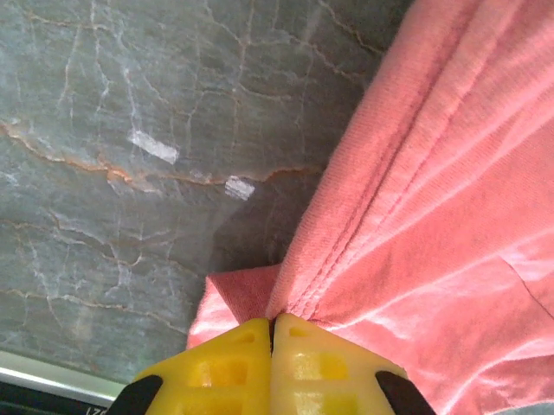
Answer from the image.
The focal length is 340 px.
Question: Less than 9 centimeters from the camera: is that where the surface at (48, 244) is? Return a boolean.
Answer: False

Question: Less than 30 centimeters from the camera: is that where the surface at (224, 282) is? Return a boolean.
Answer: True

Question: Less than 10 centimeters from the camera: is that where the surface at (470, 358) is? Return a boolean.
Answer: False

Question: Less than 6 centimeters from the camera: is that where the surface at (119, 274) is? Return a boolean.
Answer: False

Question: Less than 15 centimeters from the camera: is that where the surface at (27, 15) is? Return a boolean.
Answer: True

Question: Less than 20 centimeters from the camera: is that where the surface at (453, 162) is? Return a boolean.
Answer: True

